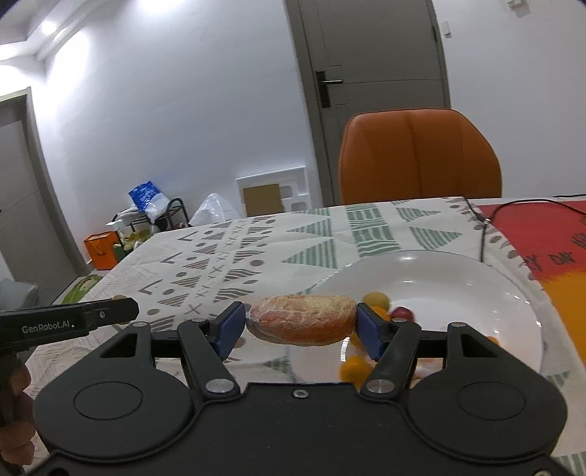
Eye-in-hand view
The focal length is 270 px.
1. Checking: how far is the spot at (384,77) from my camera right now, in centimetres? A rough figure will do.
Approx. 131 cm
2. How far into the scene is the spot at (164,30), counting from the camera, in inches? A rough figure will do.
Approx. 49 in
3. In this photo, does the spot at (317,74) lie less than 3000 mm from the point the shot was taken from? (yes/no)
Yes
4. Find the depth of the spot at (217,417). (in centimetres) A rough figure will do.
Approx. 5 cm
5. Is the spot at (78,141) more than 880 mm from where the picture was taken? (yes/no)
Yes
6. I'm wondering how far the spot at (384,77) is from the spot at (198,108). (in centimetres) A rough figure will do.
Approx. 116 cm
